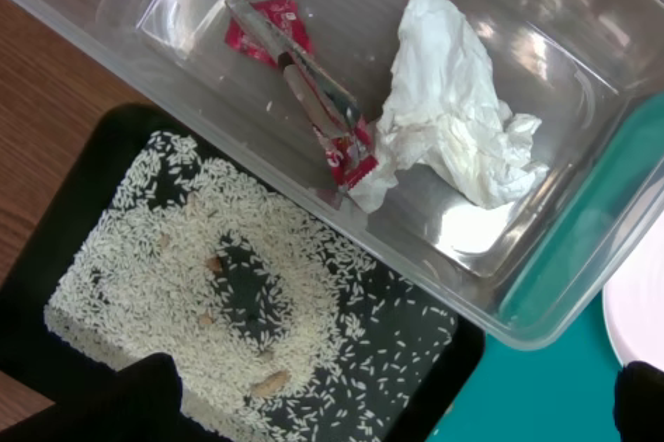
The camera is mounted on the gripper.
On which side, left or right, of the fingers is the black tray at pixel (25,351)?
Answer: Left, I think.
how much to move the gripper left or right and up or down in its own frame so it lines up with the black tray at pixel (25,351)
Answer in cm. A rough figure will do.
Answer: It's 25cm left and 14cm down in the gripper's frame.
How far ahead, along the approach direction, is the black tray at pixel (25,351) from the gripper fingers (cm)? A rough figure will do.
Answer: 16cm.
